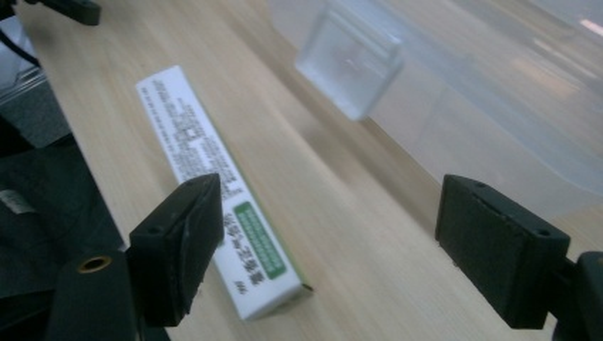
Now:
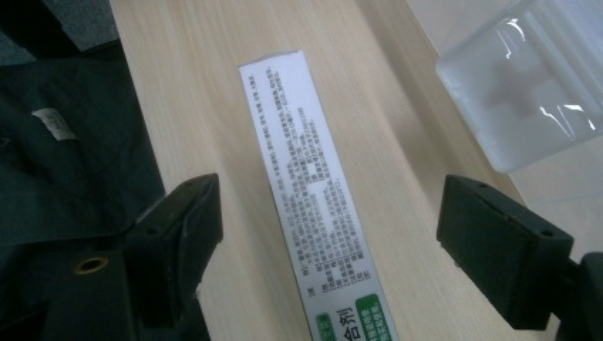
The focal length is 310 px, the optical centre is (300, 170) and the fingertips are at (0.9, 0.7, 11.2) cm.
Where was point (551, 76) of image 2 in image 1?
[362, 47]
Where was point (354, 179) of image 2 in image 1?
[273, 173]
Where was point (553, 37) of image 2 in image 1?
[350, 21]
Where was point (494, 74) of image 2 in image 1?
[333, 57]
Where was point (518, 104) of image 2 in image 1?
[352, 72]
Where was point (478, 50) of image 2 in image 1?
[319, 44]
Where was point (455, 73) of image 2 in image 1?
[312, 63]
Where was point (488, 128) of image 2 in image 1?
[341, 94]
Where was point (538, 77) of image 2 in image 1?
[355, 50]
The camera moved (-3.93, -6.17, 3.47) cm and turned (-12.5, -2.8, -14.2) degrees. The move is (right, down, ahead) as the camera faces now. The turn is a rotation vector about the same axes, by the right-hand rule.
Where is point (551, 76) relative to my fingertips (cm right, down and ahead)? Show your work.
Match in image 1: (362, 47)
Lens distortion: small
Corrected for the turn = (362, 47) rotated by (12.5, 2.8, 14.2) degrees = (427, -17)
Disparity in x = 427 - 551 = -124 px
Pixels from centre = 427 - 300 = 127 px
Depth = (focal length * move right - pixels from centre * move ahead) / disparity = (310 * (-3.93) - 127 * 3.47) / (-124) = (-1218.3 - 440.69) / (-124) = -1658.99 / (-124) = 13.4 cm
Right of the camera = (x - centre x) * depth / focal length = (551 - 300) * 13.4 / 310 = 10.8 cm
Down from the camera = (y - centre y) * depth / focal length = (76 - 170) * 13.4 / 310 = -4.1 cm
Offset = (right, down, depth) - fingertips = (10.8, -4.1, 13.4) - (0.9, 0.7, 11.2) = (9.9, -4.8, 2.2) cm
Between the fingers? no
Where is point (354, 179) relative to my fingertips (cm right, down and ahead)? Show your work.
Match in image 1: (273, 173)
Lens distortion: small
Corrected for the turn = (273, 173) rotated by (12.5, 2.8, 14.2) degrees = (296, 100)
Disparity in y = 100 - 179 = -79 px
Pixels from centre = 100 - 170 = -70 px
Depth = (focal length * move down - pixels from centre * move ahead) / disparity = (310 * (-6.17) - (-70) * 3.47) / (-79) = (-1912.7 - (-242.9)) / (-79) = -1669.8 / (-79) = 21.1 cm
Right of the camera = (x - centre x) * depth / focal length = (354 - 300) * 21.1 / 310 = 3.7 cm
Down from the camera = (y - centre y) * depth / focal length = (179 - 170) * 21.1 / 310 = 0.6 cm
Offset = (right, down, depth) - fingertips = (3.7, 0.6, 21.1) - (0.9, 0.7, 11.2) = (2.8, -0.1, 9.9) cm
Between the fingers? no
